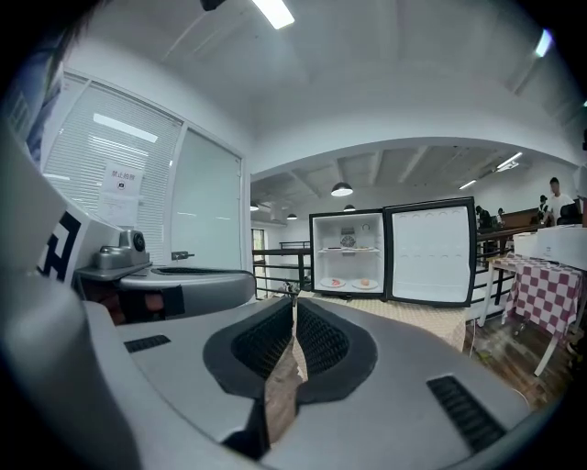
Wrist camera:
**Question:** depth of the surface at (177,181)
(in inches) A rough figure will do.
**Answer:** About 42 inches.

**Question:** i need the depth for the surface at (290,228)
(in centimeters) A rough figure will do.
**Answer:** Around 511 centimeters.

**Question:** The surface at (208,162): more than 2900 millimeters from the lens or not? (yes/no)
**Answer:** no

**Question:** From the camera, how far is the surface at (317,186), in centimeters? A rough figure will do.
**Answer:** Around 447 centimeters.

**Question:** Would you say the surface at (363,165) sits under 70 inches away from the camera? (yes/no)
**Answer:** no

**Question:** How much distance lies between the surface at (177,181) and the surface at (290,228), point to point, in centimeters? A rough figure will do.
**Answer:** Just about 418 centimeters.

